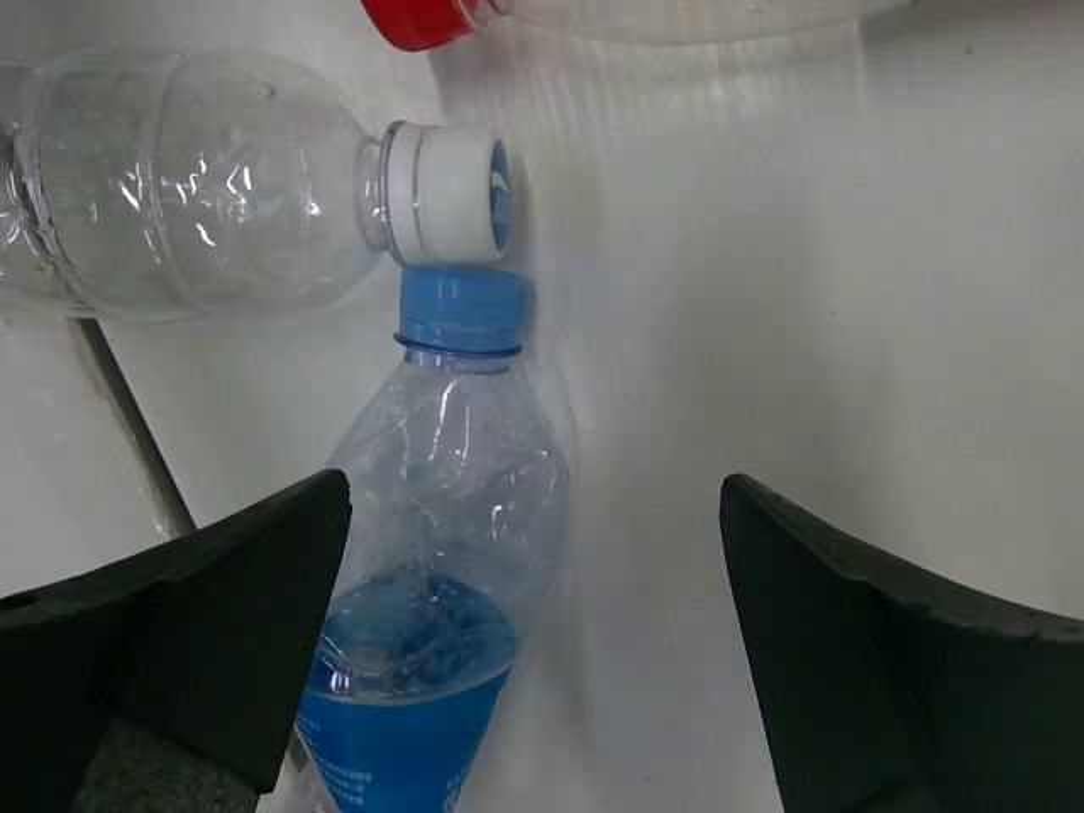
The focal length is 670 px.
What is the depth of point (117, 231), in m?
0.204
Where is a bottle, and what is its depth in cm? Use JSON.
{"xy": [178, 185], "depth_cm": 19.5}
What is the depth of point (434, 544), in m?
0.205
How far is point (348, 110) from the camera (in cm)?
17.8
